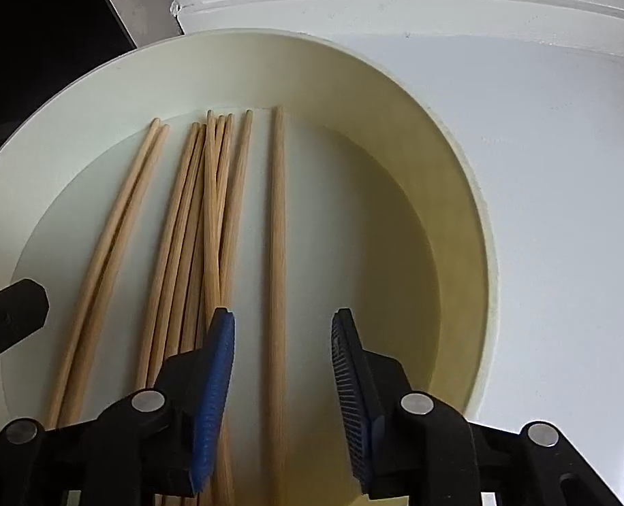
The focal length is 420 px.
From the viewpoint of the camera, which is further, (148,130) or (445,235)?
(148,130)

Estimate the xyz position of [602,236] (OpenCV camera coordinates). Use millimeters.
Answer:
(176, -7, 208)

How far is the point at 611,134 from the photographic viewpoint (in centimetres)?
23.6

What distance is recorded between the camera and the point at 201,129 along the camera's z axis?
244 millimetres

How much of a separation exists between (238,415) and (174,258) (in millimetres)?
86

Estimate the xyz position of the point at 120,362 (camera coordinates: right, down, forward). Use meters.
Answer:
(-0.096, 0.057, 0.193)

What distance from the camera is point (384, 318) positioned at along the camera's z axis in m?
0.19

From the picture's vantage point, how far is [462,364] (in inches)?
5.39

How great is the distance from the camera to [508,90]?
263 millimetres

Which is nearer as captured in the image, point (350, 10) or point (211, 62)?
point (211, 62)

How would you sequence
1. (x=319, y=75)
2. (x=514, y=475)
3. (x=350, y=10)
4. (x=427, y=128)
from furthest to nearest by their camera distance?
1. (x=350, y=10)
2. (x=319, y=75)
3. (x=427, y=128)
4. (x=514, y=475)

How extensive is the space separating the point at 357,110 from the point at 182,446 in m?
0.18

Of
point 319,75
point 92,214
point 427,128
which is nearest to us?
point 427,128

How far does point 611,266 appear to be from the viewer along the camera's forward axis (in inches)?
7.88

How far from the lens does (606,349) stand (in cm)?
18.2

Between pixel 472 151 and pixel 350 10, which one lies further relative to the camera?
pixel 350 10

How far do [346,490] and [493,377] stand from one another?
0.09 metres

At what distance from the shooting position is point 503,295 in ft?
0.67

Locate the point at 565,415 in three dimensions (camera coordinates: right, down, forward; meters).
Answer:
(0.129, 0.084, 0.173)

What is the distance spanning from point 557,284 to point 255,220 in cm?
16.9

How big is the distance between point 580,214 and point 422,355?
0.14 metres

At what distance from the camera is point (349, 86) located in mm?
198

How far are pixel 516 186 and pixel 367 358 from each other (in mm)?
183
